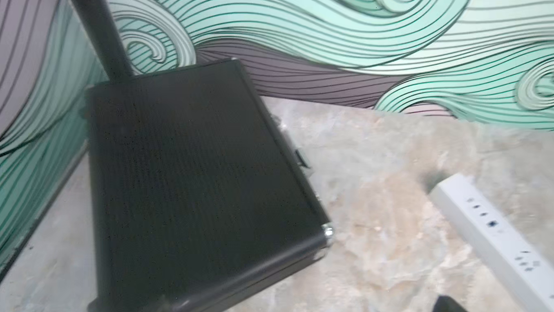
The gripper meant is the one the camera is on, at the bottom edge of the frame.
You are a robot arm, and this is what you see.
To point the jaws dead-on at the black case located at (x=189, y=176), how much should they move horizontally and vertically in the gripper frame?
left by 4.7in and down by 2.7in
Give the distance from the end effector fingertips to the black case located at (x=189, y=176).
9.2in
